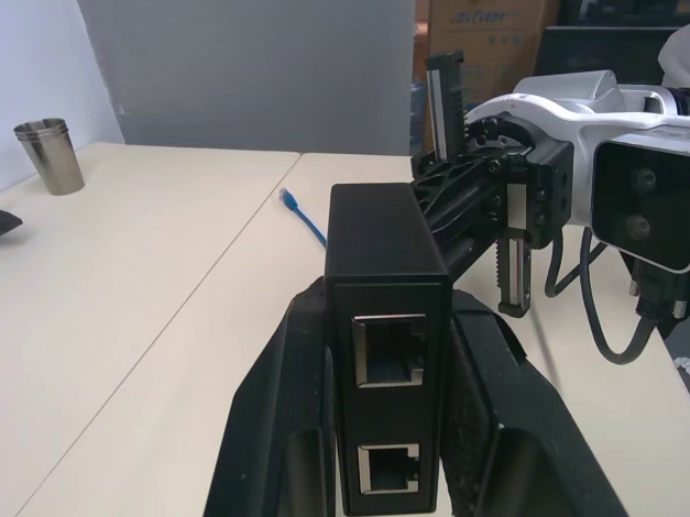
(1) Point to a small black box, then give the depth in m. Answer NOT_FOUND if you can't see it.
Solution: column 385, row 256, 0.08 meters
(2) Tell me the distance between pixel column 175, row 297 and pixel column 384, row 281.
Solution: 0.39 meters
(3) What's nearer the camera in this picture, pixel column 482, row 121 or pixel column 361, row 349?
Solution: pixel column 361, row 349
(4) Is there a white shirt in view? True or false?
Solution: false
